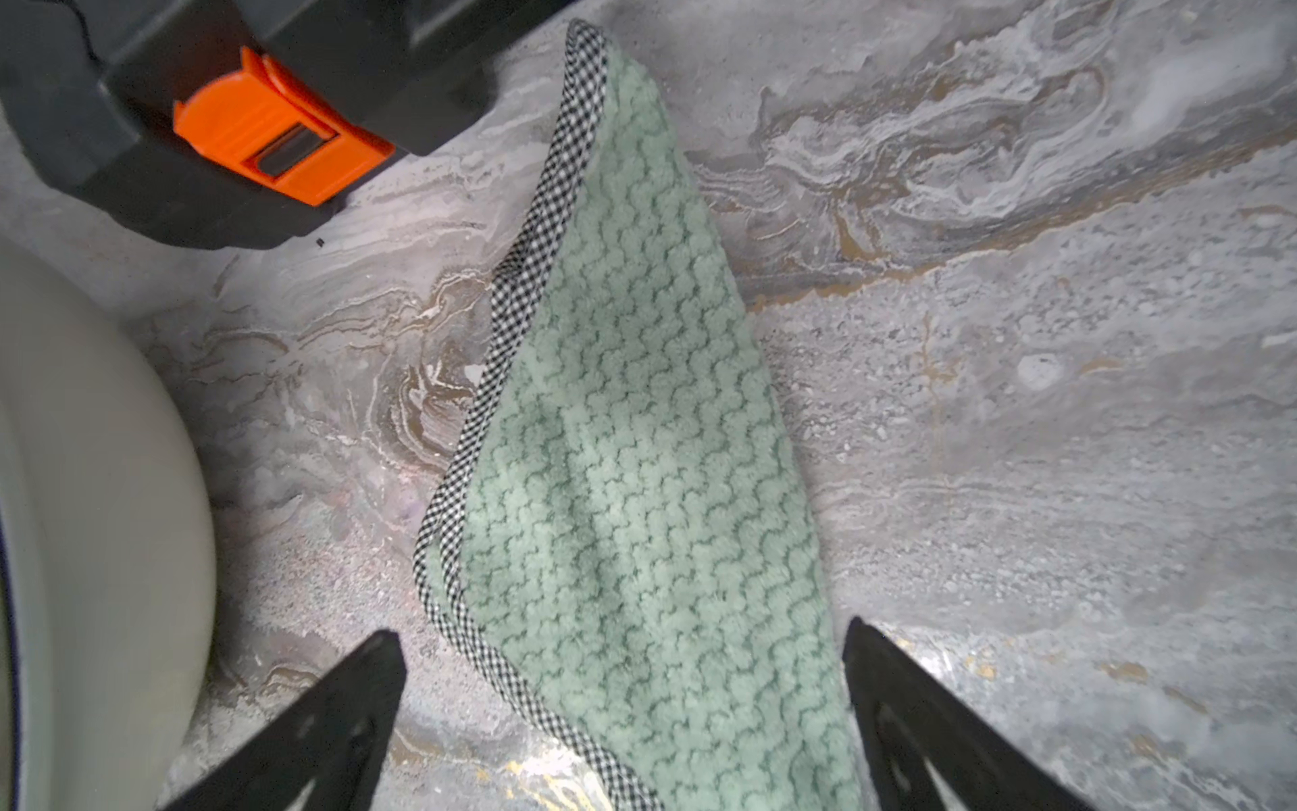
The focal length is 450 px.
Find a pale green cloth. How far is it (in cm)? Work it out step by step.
Position in the image: (633, 420)
Endpoints: (447, 472), (778, 404)
Apparent size = √((778 - 447)² + (472 - 404)²) = 338 px
True size ≈ 11.5 cm
Distance from the camera = focal length × true size / apparent size = 450 × 11.5 / 338 = 15.3 cm
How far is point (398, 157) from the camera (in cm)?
18.7
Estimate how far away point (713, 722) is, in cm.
14.6
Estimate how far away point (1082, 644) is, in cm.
13.1
